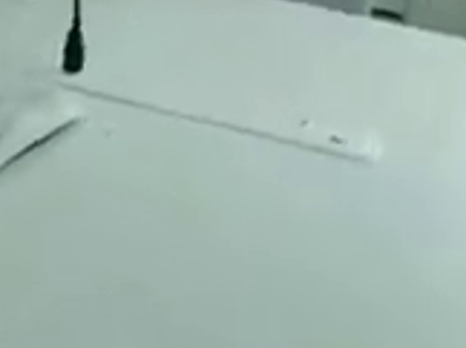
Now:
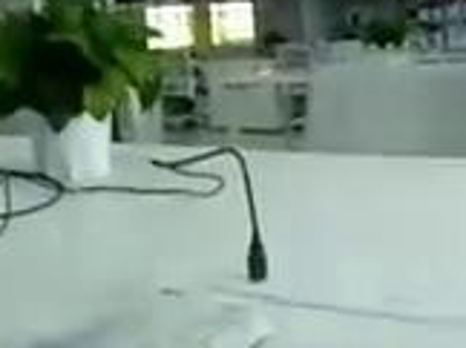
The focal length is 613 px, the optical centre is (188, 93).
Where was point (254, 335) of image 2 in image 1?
[62, 118]
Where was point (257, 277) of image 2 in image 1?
[72, 68]
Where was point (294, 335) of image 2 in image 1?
[107, 125]
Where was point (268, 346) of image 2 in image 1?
[77, 131]
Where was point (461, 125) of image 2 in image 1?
out of view
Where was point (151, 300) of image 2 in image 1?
out of view
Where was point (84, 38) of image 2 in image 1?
out of view
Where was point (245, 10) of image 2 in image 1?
out of view
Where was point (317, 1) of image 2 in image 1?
out of view
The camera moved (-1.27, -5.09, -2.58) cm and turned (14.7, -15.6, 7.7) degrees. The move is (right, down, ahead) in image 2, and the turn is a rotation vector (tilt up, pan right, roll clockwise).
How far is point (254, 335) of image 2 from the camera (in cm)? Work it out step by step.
Match in image 1: (62, 118)
Lens distortion: too large to triangulate
Depth ≈ 42.1 cm
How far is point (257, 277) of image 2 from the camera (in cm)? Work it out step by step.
Match in image 1: (72, 68)
Lens distortion: too large to triangulate
Depth ≈ 53.2 cm
